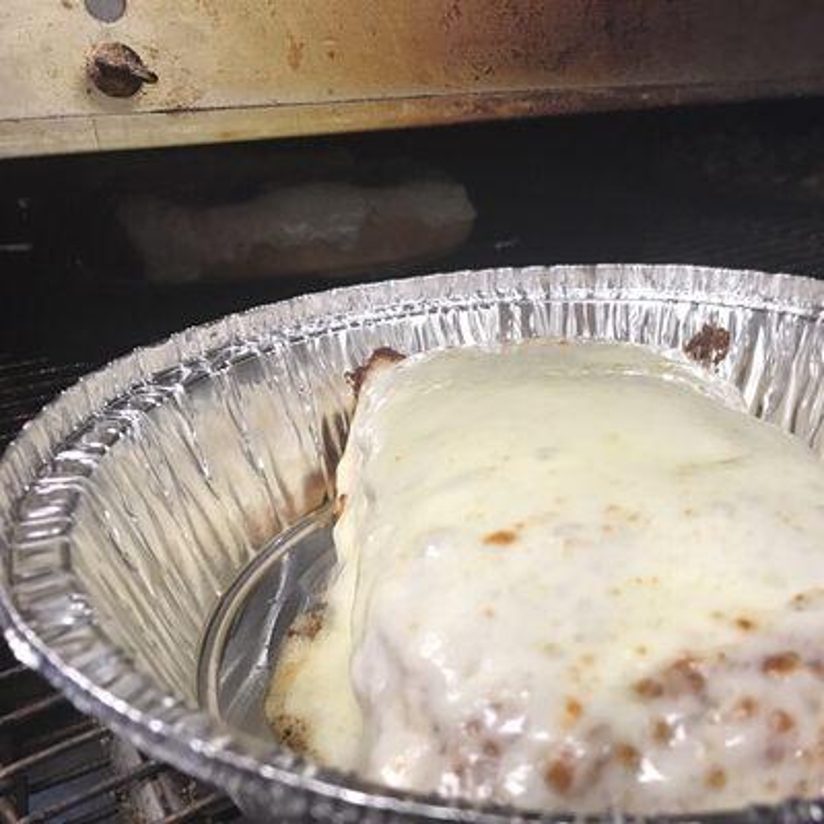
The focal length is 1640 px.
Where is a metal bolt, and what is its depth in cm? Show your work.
Location: (118, 71)
Edges: (89, 58), (155, 81)
Apparent size = sqrt((155 - 89)^2 + (81 - 58)^2) = 70 px
Real size: about 2.3 cm
Depth = focal length * real size / apparent size = 1640 * 2.3 / 70 = 53.9 cm
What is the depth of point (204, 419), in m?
0.534
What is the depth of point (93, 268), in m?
0.712
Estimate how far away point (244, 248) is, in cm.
70.6
